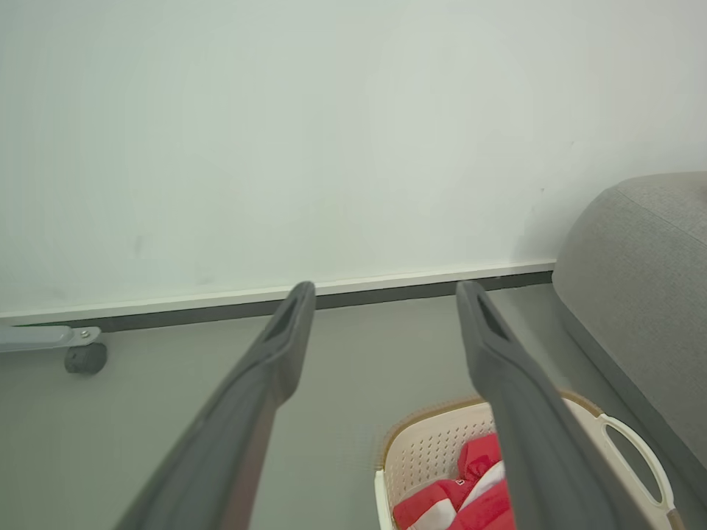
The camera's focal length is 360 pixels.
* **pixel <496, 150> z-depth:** 0.635 meters
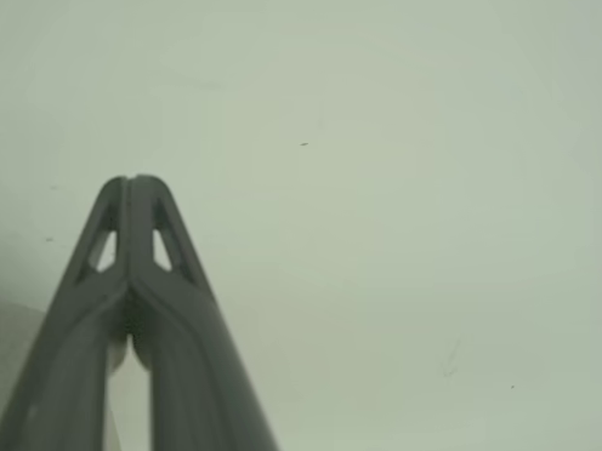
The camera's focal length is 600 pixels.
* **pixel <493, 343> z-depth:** 0.890 meters
